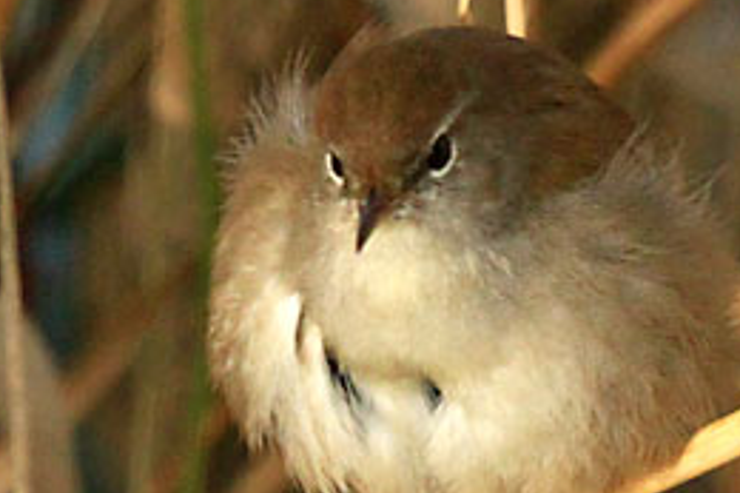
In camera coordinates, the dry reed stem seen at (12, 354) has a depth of 47 centimetres.
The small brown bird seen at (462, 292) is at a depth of 48 centimetres.
